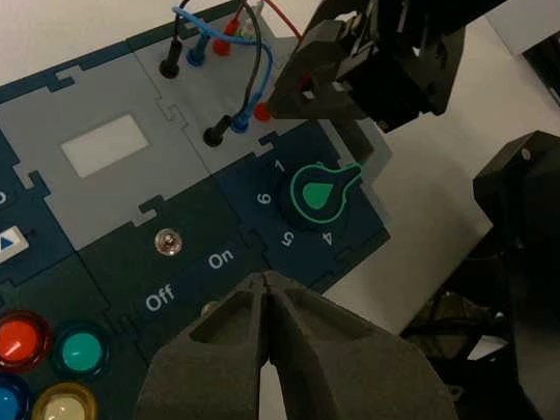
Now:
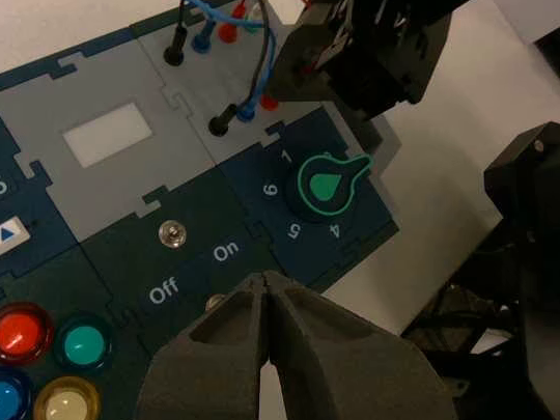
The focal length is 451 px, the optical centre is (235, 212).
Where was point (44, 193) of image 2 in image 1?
[42, 203]
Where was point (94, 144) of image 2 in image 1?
[92, 155]
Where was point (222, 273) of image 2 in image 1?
[217, 281]
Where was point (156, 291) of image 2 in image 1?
[152, 299]
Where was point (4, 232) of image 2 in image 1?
[3, 241]
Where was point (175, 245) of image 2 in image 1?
[171, 253]
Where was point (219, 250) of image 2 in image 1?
[214, 258]
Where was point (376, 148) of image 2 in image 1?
[367, 158]
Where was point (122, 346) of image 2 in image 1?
[119, 353]
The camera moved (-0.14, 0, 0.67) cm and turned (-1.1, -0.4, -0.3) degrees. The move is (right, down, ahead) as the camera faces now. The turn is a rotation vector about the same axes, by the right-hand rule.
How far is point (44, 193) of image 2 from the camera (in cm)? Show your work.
Same point in image 1: (42, 203)
Lens distortion: small
With the camera's turn undone = (42, 203) rotated by (1.1, 0.4, 0.3) degrees = (46, 193)
Parallax in x = 46 - 44 = 2 px, too small to triangulate
Depth by eye ≈ 25.8 cm
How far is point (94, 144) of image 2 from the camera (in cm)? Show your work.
Same point in image 1: (92, 155)
Lens distortion: small
With the camera's turn undone = (92, 155) rotated by (1.1, 0.4, 0.3) degrees = (95, 146)
Parallax in y = 146 - 144 = 2 px, too small to triangulate
Depth by eye ≈ 27.4 cm
